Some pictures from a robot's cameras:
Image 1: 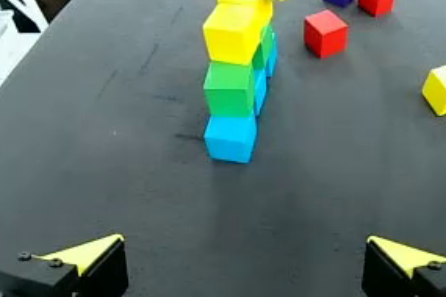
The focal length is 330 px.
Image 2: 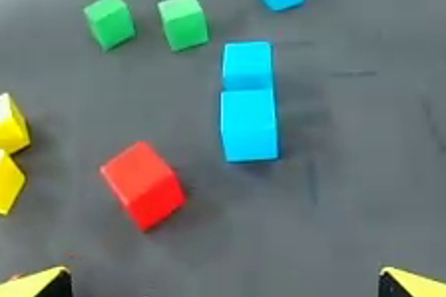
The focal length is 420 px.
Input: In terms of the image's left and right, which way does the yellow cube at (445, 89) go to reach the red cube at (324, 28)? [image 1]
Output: Left
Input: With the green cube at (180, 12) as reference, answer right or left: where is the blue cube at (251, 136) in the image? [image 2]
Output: Right
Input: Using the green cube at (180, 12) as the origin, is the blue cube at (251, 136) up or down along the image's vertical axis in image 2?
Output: Down
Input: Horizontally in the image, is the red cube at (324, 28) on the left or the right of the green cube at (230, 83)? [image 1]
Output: Right
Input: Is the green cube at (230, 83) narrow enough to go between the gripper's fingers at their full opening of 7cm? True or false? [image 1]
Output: True
